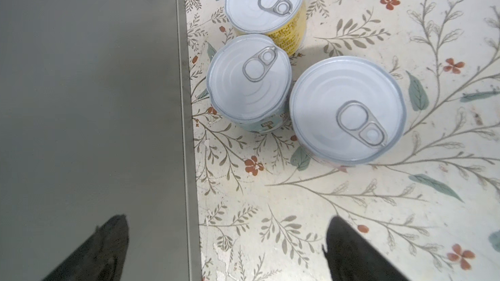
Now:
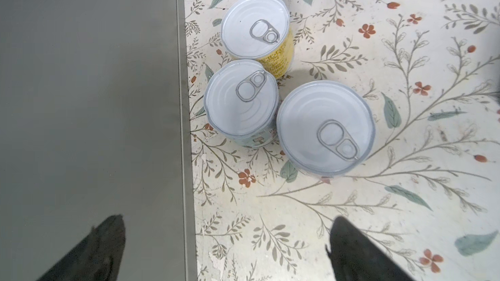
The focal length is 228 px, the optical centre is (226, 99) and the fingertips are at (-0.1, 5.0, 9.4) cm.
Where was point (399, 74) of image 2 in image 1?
[427, 49]
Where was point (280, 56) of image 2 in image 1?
[292, 30]
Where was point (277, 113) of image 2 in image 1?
[290, 94]
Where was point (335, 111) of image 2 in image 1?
[358, 91]
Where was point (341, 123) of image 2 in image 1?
[366, 104]
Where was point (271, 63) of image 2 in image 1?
[281, 39]
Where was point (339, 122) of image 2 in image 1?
[363, 104]
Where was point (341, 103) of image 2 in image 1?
[365, 82]
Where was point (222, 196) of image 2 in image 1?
[227, 184]
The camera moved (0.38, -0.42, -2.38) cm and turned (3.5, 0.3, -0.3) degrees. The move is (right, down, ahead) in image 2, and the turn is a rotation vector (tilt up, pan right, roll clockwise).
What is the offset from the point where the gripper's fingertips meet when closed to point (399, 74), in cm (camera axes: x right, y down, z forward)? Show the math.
Match in image 1: (427, 49)
Lens distortion: small
Corrected for the turn = (427, 49) rotated by (-3.5, -0.3, 0.3) degrees = (423, 65)
Disparity in x = 423 - 399 = 24 px
Pixels from centre = 423 - 226 = 197 px
Depth = (focal length * move right - pixels from centre * move ahead) / disparity = (228 * 0.38 - 197 * (-2.38)) / 24 = (86.64 - (-468.86)) / 24 = 555.5 / 24 = 23.1 cm
Right of the camera = (x - centre x) * depth / focal length = (399 - 226) * 23.1 / 228 = 17.5 cm
Down from the camera = (y - centre y) * depth / focal length = (74 - 99) * 23.1 / 228 = -2.5 cm
From the fingertips = (right, down, depth) - fingertips = (17.5, -2.5, 23.1) - (-0.1, 5.0, 9.4) = (17.6, -7.5, 13.7) cm
Between the fingers? no
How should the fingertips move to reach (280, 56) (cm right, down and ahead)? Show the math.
Match in image 1: (292, 30)
Lens distortion: small, but non-square pixels can throw off triangulation
Estimated depth: about 23.9 cm
Right of the camera: about 5.6 cm
Down from the camera: about -4.3 cm
From the fingertips = (right, down, depth) - fingertips = (5.6, -4.3, 23.9) - (-0.1, 5.0, 9.4) = (5.7, -9.3, 14.5) cm
Between the fingers? no
